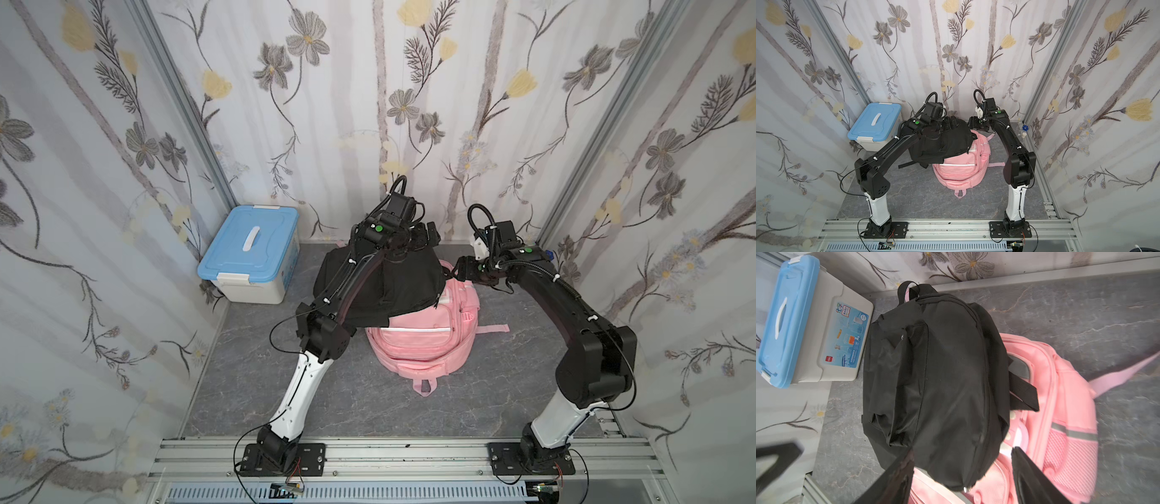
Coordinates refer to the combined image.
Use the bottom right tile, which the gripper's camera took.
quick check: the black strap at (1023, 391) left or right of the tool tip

right

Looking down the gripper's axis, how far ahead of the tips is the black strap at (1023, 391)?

roughly 10.4 centimeters

